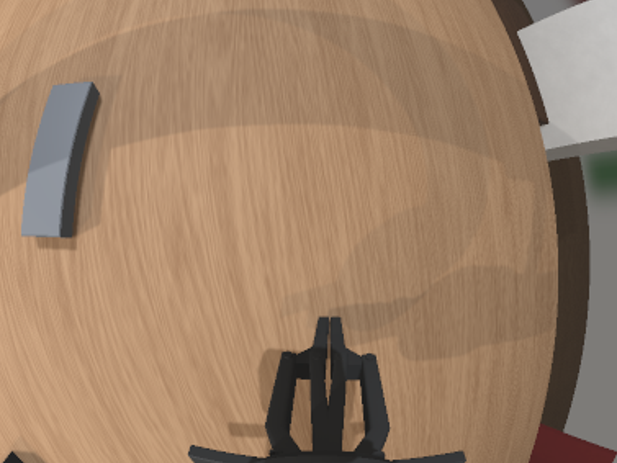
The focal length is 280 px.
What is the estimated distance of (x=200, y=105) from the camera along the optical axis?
0.160 metres

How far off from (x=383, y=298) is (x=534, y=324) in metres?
0.284

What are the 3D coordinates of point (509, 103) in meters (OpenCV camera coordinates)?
(0.265, -0.183, 0.285)

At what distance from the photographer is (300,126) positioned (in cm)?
18.3

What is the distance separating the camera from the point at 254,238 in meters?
0.169

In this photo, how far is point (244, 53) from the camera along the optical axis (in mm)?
171

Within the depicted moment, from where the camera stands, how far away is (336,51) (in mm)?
196

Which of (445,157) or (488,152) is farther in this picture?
(488,152)

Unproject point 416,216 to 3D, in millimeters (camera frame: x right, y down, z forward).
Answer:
(86, -13, 212)

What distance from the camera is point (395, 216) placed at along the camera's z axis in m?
0.205

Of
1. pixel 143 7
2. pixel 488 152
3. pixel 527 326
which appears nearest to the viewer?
pixel 143 7

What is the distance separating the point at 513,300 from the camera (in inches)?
10.35

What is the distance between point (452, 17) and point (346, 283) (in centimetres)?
36.4

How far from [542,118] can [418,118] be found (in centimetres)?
77.0

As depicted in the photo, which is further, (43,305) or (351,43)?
(351,43)

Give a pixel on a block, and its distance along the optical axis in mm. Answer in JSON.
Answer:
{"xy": [58, 161], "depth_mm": 113}

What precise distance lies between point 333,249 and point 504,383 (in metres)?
0.306

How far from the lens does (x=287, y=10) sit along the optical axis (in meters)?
0.183
